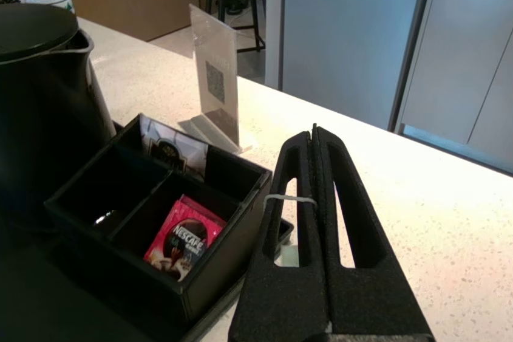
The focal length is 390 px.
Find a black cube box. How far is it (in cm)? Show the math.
Position in the image: (110, 207)
Edge pixels: (104, 148), (235, 284)
Size in pixels = √((235 - 104)² + (284 - 148)²) = 189 px
Real size ≈ 17.9 cm
Distance from the camera = focal length × real size / size in pixels = 390 × 17.9 / 189 = 36.9 cm
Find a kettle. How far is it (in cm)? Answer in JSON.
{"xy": [13, 99], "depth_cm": 30.9}
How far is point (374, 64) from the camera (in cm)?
154.3
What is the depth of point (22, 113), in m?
0.32
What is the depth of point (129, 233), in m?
0.32
